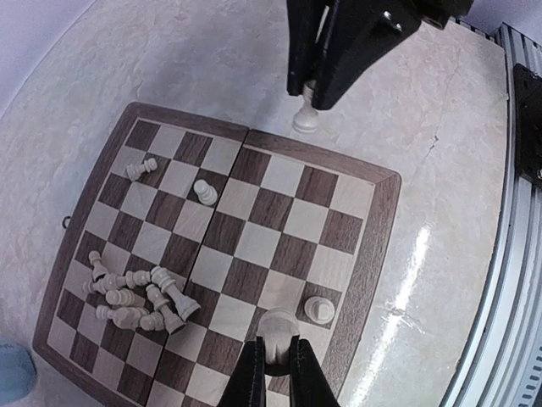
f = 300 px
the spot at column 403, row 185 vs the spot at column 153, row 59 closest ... the spot at column 403, row 185
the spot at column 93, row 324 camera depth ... 22 centimeters
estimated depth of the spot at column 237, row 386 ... 7 centimeters
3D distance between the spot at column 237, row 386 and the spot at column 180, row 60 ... 36 centimeters
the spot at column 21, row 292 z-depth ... 26 centimeters
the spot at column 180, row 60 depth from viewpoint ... 33 centimeters
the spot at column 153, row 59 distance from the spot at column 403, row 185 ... 33 centimeters
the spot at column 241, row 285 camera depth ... 23 centimeters
